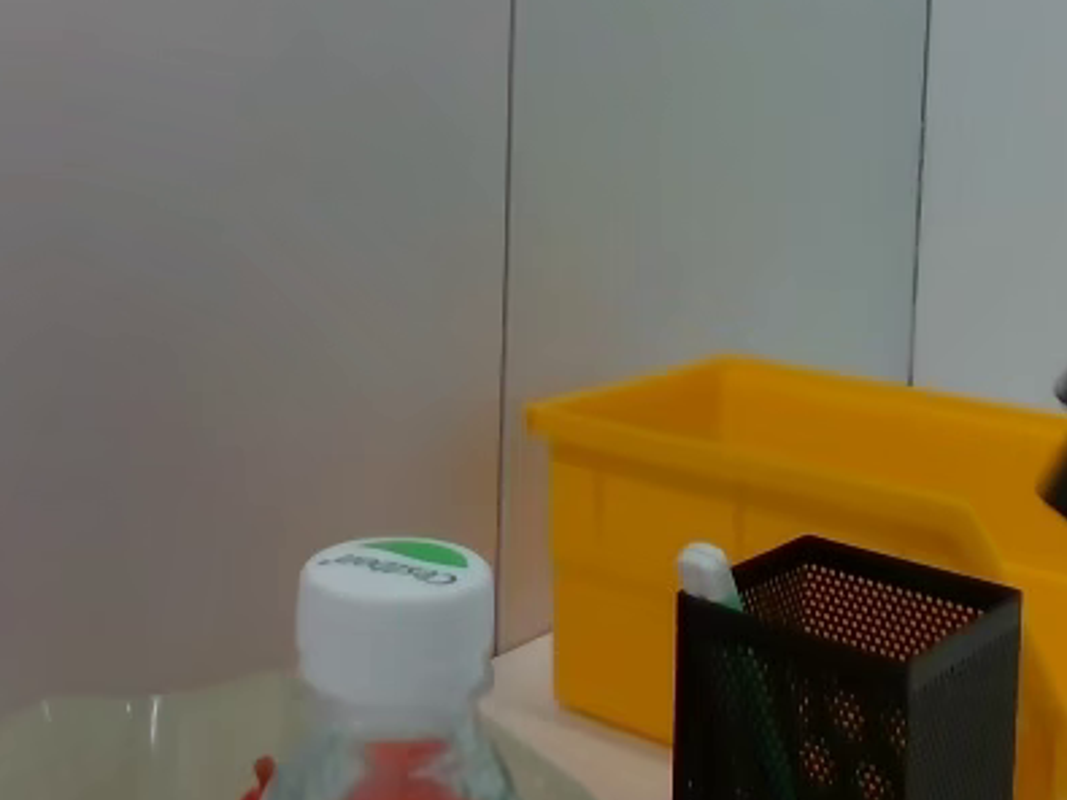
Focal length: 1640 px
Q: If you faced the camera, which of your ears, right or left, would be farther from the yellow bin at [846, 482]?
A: right
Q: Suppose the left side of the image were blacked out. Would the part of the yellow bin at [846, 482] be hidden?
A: no
